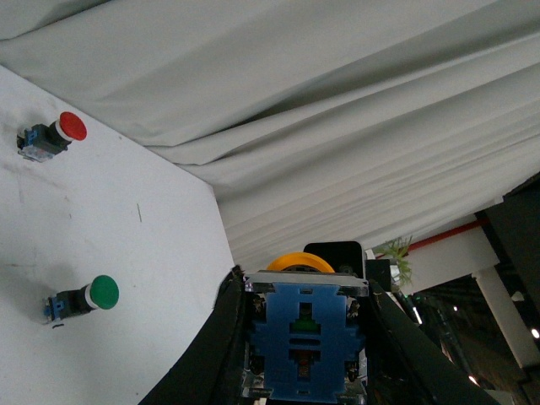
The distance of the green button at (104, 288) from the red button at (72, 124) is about 20.6 cm.
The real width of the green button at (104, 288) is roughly 3.0 cm.
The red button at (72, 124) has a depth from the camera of 40.9 cm.
